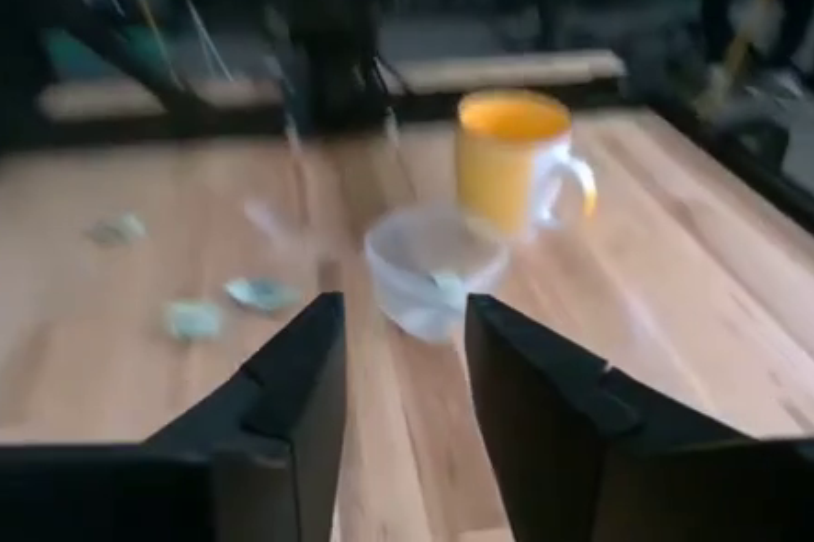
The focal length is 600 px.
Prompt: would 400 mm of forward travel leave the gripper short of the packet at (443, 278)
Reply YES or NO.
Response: NO

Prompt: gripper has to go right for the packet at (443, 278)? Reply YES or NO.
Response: YES

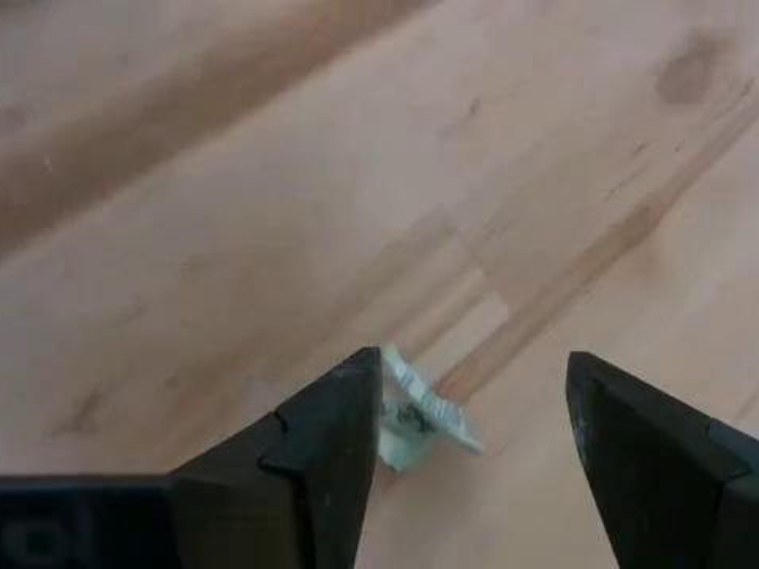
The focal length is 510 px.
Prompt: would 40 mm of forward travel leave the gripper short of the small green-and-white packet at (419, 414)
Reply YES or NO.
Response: NO

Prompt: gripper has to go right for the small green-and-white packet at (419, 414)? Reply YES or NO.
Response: NO

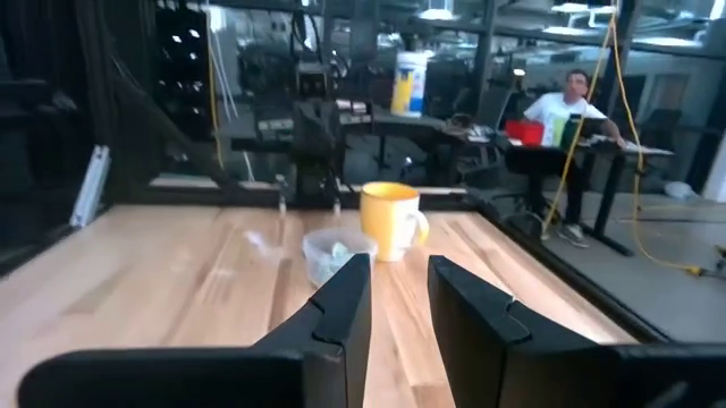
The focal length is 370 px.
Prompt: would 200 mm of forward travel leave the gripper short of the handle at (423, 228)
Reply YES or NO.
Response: YES

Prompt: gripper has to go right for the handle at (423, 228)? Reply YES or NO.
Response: YES

